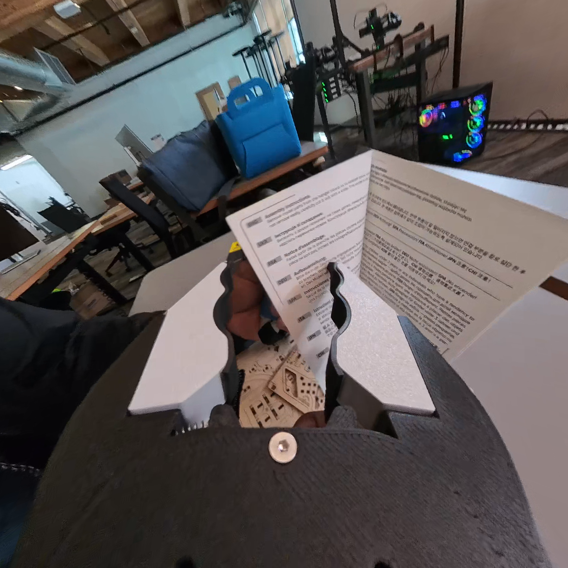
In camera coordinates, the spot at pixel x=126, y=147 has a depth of 3.5 metres.
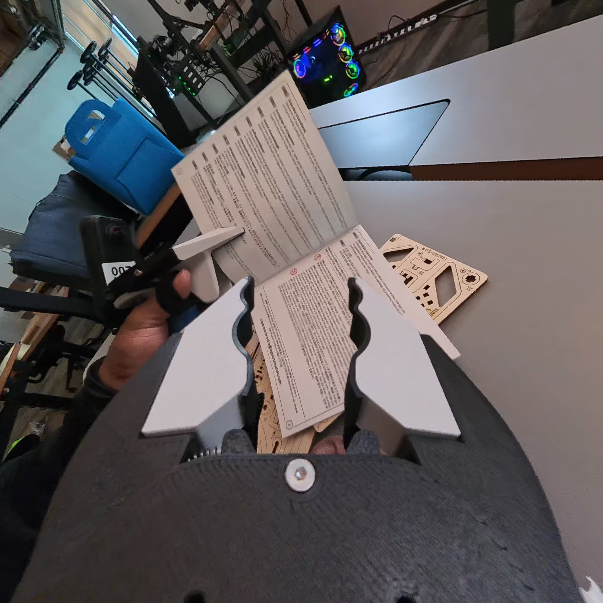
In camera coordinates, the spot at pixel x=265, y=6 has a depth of 2.0 metres.
